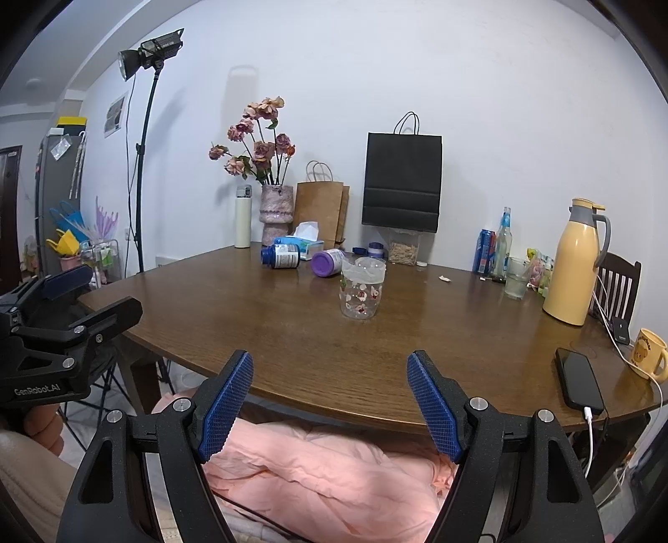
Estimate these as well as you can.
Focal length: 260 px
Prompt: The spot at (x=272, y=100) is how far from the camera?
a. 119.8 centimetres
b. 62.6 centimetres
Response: b

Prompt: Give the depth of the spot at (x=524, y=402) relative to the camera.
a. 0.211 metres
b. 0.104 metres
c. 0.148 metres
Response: a

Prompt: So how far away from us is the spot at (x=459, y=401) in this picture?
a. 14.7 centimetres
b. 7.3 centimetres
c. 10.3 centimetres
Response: b

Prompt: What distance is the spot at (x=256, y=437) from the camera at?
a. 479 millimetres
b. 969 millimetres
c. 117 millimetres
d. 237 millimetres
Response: d

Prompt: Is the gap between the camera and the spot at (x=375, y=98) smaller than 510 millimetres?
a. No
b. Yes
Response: a

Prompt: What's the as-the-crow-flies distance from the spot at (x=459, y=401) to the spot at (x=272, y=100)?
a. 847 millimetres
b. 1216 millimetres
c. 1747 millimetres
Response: a

